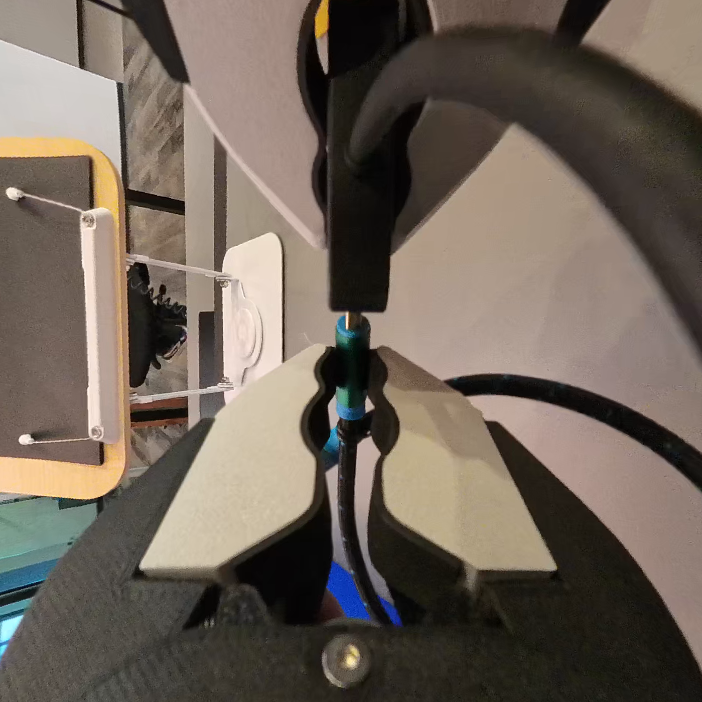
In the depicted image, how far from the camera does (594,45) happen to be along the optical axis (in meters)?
0.21

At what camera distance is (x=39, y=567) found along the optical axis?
15.736 feet

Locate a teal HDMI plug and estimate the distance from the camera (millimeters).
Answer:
(352, 351), 123 millimeters

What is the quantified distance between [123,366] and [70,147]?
0.661 ft

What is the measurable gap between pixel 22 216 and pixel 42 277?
0.187 ft

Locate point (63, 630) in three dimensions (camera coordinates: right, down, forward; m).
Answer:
(-0.039, 0.039, 0.053)

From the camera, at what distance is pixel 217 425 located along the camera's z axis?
0.297 ft

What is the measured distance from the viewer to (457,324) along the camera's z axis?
10.68 inches

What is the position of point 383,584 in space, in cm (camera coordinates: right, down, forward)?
(2.8, 19.7, 32.5)

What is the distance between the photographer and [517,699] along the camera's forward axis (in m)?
0.04

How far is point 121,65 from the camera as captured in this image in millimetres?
4316

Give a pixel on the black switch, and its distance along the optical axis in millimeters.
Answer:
(360,231), 92 millimeters

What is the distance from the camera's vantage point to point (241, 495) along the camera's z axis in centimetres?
7.3

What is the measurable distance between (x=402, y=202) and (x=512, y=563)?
0.268 feet

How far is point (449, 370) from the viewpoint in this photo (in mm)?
275

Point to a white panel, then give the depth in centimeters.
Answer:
[255,294], 49.7 centimeters

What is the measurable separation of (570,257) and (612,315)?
38 millimetres
